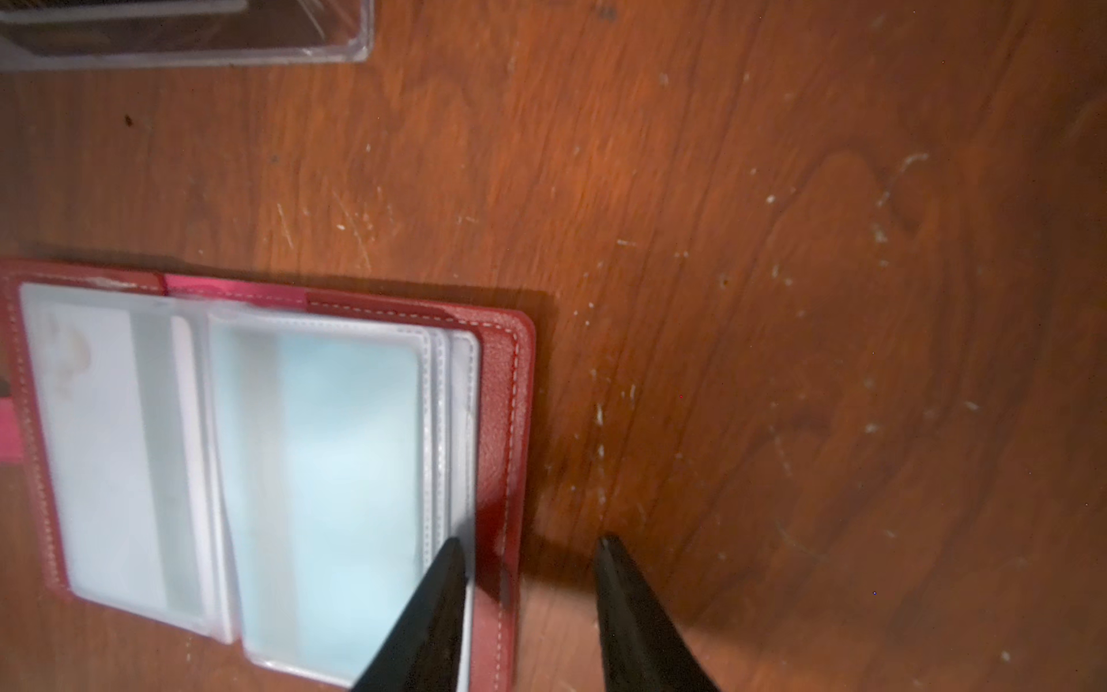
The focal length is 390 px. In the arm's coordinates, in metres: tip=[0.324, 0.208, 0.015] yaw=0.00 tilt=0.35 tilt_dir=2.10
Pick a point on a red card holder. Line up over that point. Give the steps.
Red card holder: pixel (503, 413)
Where the gripper would land: (531, 542)
Error right in the image ≈ -0.005 m
Error up in the image ≈ 0.034 m
Image right, in the arm's axes = (cos(yaw), sin(yaw)) = (cos(0.00), sin(0.00)) = (1.000, 0.000)
Image up, in the arm's axes = (-sin(yaw), cos(yaw)) = (0.000, 1.000)
Move = error right * image right + error up * image up = -0.005 * (1.000, 0.000) + 0.034 * (0.000, 1.000) = (-0.005, 0.034) m
Target = tip + move = (0.324, 0.208) + (-0.005, 0.034) = (0.319, 0.242) m
Length of the move = sqrt((-0.005)^2 + 0.034^2) = 0.034 m
Lined up already (within 0.02 m)? 0.034 >= 0.02, so no
